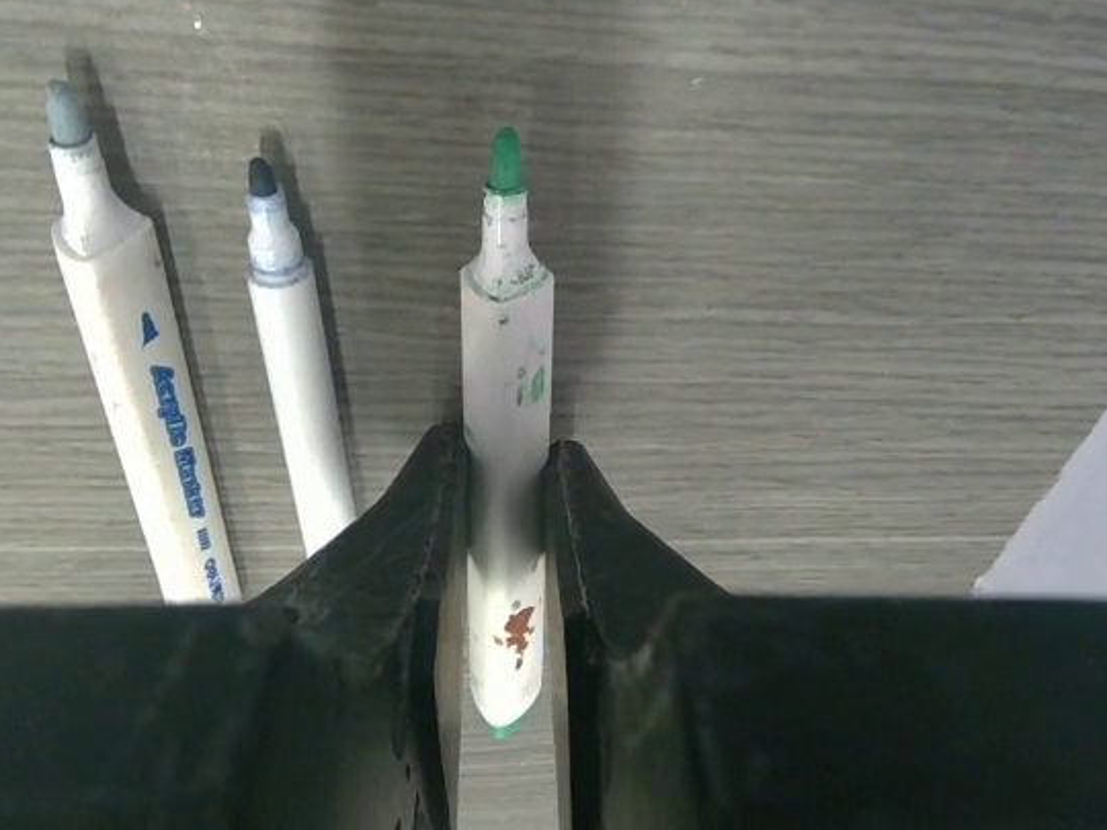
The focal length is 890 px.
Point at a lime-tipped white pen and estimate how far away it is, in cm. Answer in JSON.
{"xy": [503, 277], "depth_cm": 11.7}
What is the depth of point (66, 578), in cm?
16.4
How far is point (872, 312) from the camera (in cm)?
14.3
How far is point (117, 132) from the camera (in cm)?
11.0
